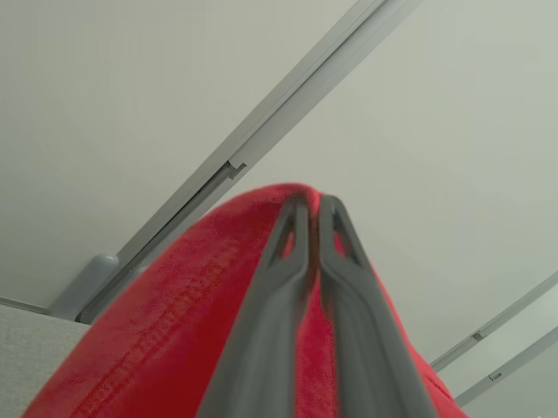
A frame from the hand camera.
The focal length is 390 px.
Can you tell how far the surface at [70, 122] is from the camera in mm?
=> 505 mm
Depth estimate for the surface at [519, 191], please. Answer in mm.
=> 812 mm
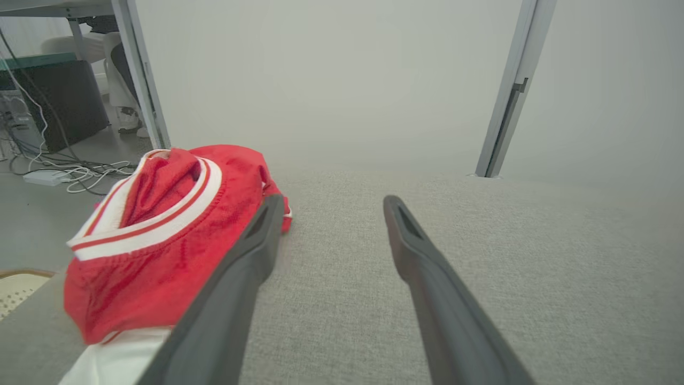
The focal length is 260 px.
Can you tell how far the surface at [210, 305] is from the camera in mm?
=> 62 mm
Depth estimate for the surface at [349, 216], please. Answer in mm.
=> 326 mm
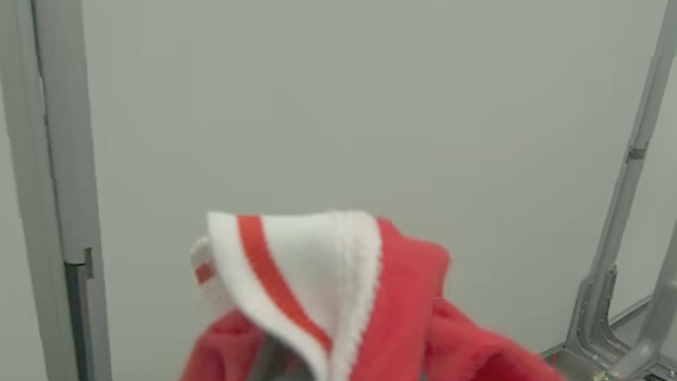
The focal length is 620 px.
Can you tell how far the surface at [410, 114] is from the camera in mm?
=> 780 mm
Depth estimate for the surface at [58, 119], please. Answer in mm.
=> 539 mm
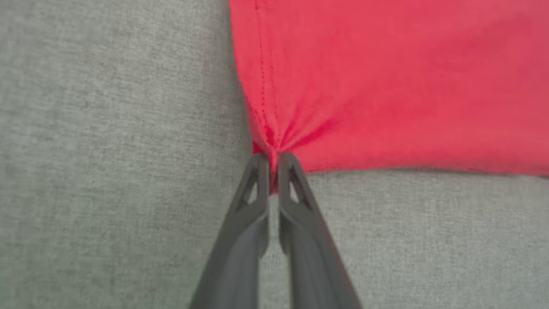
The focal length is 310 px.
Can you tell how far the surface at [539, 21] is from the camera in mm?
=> 250 mm
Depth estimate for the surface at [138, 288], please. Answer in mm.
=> 113 mm
